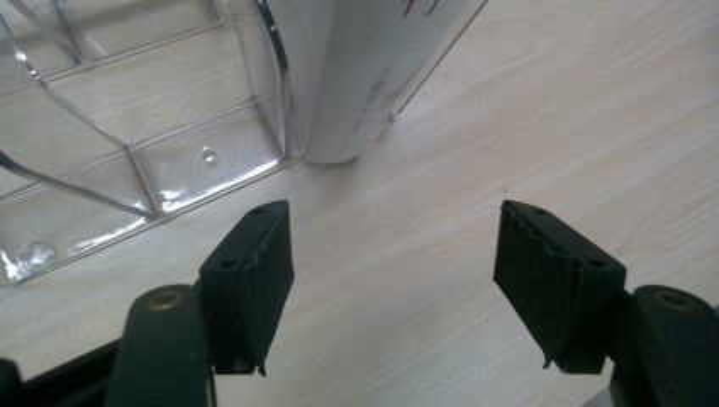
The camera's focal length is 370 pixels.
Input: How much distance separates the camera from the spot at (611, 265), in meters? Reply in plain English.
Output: The range from the camera to the spot at (611, 265) is 0.069 m.
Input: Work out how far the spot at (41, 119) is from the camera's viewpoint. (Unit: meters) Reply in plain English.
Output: Measured from the camera, the spot at (41, 119) is 0.203 m away.
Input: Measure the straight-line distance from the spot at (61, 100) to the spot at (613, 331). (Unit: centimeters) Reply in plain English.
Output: The distance of the spot at (61, 100) from the spot at (613, 331) is about 26.9 cm.
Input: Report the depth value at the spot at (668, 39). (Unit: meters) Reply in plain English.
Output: The spot at (668, 39) lies at roughly 0.305 m from the camera.
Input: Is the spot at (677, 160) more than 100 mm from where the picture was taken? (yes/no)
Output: Yes
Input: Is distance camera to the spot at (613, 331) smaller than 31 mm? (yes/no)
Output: No
